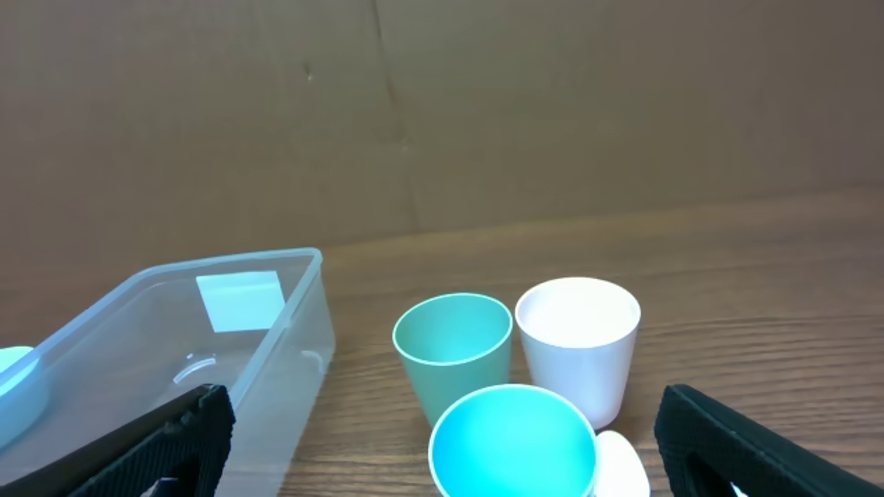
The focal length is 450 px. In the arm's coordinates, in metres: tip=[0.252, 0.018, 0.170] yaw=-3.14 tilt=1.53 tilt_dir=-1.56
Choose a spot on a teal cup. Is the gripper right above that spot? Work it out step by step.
Teal cup: at (452, 332)
Spot straight below the gripper: below the image
Offset right in the image ≈ -0.012 m
Offset up in the image ≈ 0.200 m
Image right, in the arm's axes = (cos(yaw), sin(yaw)) = (cos(-3.14), sin(-3.14)) = (-1.000, -0.002)
Image up, in the arm's axes = (-sin(yaw), cos(yaw)) = (0.002, -1.000)
Move = offset right · image right + offset up · image up = -0.012 · (-1.000, -0.002) + 0.200 · (0.002, -1.000) = (0.012, -0.200) m
Target = tip + move = (0.252, 0.018) + (0.012, -0.200) = (0.264, -0.182) m
Distance to move = √(0.012² + (-0.200)²) = 0.200 m
Lined up (within 0.02 m)? 0.200 ≥ 0.02, so no
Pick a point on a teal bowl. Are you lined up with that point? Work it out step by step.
Teal bowl: at (514, 435)
Spot straight below the gripper: below the image
Offset right in the image ≈ 0.020 m
Offset up in the image ≈ 0.101 m
Image right, in the arm's axes = (cos(yaw), sin(yaw)) = (cos(-3.14), sin(-3.14)) = (-1.000, -0.002)
Image up, in the arm's axes = (-sin(yaw), cos(yaw)) = (0.002, -1.000)
Move = offset right · image right + offset up · image up = 0.020 · (-1.000, -0.002) + 0.101 · (0.002, -1.000) = (-0.020, -0.101) m
Target = tip + move = (0.252, 0.018) + (-0.020, -0.101) = (0.232, -0.083) m
Distance to move = √((-0.020)² + (-0.101)²) = 0.103 m
Lined up (within 0.02 m)? 0.103 ≥ 0.02, so no
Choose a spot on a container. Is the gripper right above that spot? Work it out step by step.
Container: at (218, 319)
Spot straight below the gripper: below the image
Offset right in the image ≈ -0.240 m
Offset up in the image ≈ 0.281 m
Image right, in the arm's axes = (cos(yaw), sin(yaw)) = (cos(-3.14), sin(-3.14)) = (-1.000, -0.002)
Image up, in the arm's axes = (-sin(yaw), cos(yaw)) = (0.002, -1.000)
Move = offset right · image right + offset up · image up = -0.240 · (-1.000, -0.002) + 0.281 · (0.002, -1.000) = (0.241, -0.281) m
Target = tip + move = (0.252, 0.018) + (0.241, -0.281) = (0.493, -0.263) m
Distance to move = √(0.241² + (-0.281)²) = 0.370 m
Lined up (within 0.02 m)? 0.370 ≥ 0.02, so no
